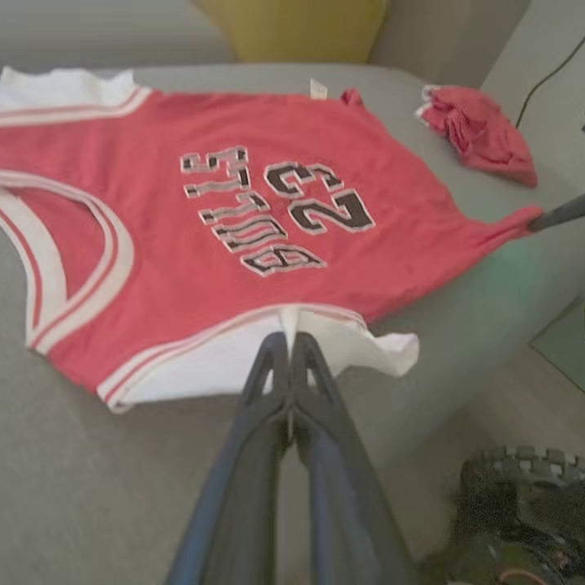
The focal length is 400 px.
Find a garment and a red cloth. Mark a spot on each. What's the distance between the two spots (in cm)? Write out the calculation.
Garment: pixel (220, 218), depth ≈ 31.8 cm
Red cloth: pixel (462, 114), depth ≈ 52.0 cm
Offset across the image ≈ 34.1 cm
Depth offset = 52.0 − 31.8 = 20.2 cm
Total distance = √(offset across the image² + depth offset²) = √(34.1² + 20.2²) = 39.6 cm
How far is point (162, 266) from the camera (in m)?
0.269
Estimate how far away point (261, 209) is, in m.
0.336
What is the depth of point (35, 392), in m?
0.213
